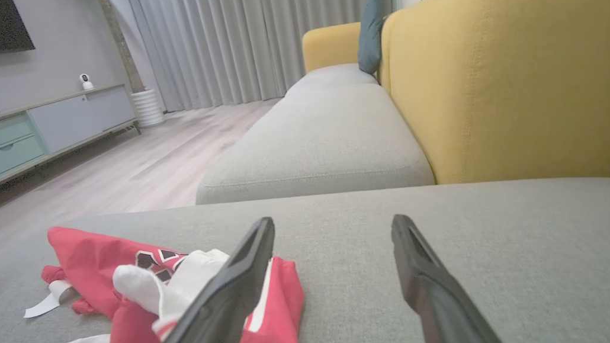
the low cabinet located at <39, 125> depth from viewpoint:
2.13 m.
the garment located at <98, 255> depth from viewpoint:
0.31 m.
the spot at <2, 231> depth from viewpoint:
1.50 m.
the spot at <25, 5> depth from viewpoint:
2.44 m.
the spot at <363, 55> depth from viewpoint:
1.85 m.
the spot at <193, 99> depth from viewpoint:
4.07 m.
